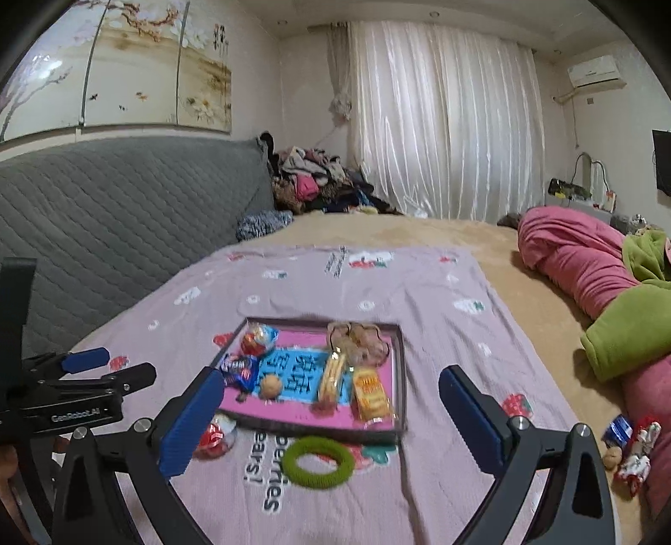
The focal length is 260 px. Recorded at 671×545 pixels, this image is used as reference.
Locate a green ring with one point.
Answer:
(318, 462)

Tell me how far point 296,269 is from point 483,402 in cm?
72.6

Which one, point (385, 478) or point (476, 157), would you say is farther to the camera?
point (476, 157)

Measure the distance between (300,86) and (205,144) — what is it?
1824mm

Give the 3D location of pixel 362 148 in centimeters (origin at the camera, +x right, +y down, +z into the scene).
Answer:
(26.1, -123.6, 236.7)

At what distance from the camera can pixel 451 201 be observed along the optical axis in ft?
7.874

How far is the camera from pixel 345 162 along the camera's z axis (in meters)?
2.550

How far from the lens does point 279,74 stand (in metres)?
2.269

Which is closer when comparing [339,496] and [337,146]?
[339,496]

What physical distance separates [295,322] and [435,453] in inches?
13.67

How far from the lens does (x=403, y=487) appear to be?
0.669 feet

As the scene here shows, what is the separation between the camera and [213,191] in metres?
1.139

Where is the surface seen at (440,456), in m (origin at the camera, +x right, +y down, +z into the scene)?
(0.125, 0.214, 0.231)

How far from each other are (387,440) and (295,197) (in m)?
1.712

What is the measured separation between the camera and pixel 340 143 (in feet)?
8.211

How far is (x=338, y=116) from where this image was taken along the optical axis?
2406mm

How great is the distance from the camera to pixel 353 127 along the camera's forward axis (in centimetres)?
235.8

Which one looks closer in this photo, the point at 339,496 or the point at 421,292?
the point at 339,496
